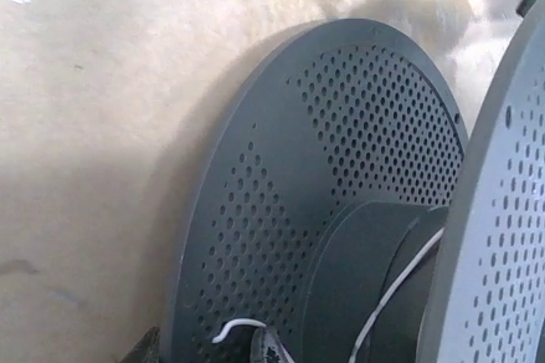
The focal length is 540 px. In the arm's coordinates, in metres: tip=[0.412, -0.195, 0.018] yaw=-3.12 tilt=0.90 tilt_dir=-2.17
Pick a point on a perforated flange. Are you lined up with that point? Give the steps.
Perforated flange: pixel (538, 226)
Going straight down, the gripper lands at: (209, 337)
Gap right in the picture ~ 0.046 m
Gap up in the picture ~ 0.034 m
Picture right, in the arm's axes = (cos(yaw), sin(yaw)) = (cos(-3.12), sin(-3.12)) = (-1.000, -0.022)
Picture up, in the arm's axes = (-sin(yaw), cos(yaw)) = (0.022, -1.000)
Move = gap right * picture right + gap up * picture up = 0.046 * (-1.000, -0.022) + 0.034 * (0.022, -1.000) = (-0.045, -0.035) m
Goal = tip + move = (0.412, -0.195) + (-0.045, -0.035) = (0.367, -0.230) m
Distance to move = sqrt((-0.045)**2 + (-0.035)**2) = 0.057 m
Lined up (within 0.02 m)? 0.057 >= 0.02, so no
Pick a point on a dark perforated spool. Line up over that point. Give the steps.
Dark perforated spool: pixel (340, 136)
Going straight down, the gripper lands at: (209, 337)
Gap right in the picture ~ 0.050 m
Gap up in the picture ~ 0.057 m
Picture right, in the arm's axes = (cos(yaw), sin(yaw)) = (cos(-3.12), sin(-3.12)) = (-1.000, -0.022)
Picture up, in the arm's axes = (-sin(yaw), cos(yaw)) = (0.022, -1.000)
Move = gap right * picture right + gap up * picture up = 0.050 * (-1.000, -0.022) + 0.057 * (0.022, -1.000) = (-0.049, -0.058) m
Goal = tip + move = (0.412, -0.195) + (-0.049, -0.058) = (0.363, -0.253) m
Distance to move = sqrt((-0.049)**2 + (-0.058)**2) = 0.076 m
Lined up to begin with (within 0.02 m)? 0.076 >= 0.02, so no
